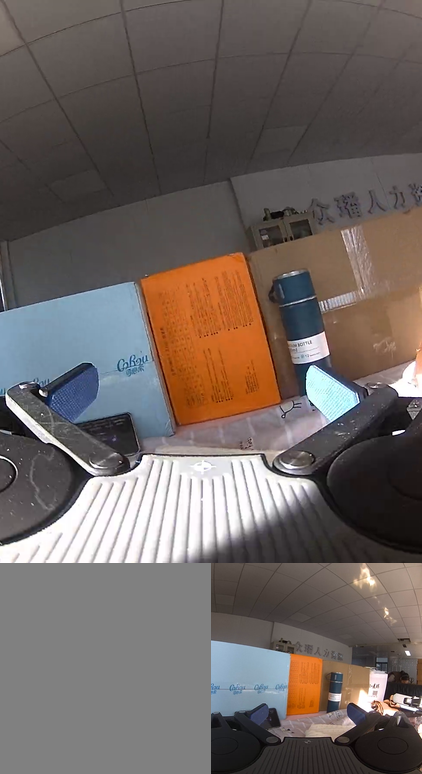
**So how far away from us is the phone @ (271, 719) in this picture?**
37.8 cm

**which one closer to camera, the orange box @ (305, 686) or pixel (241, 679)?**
pixel (241, 679)

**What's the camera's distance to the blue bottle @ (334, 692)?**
58.4 cm

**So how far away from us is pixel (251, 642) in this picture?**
345.6 cm

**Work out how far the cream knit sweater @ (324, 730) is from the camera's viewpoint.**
33.4 cm

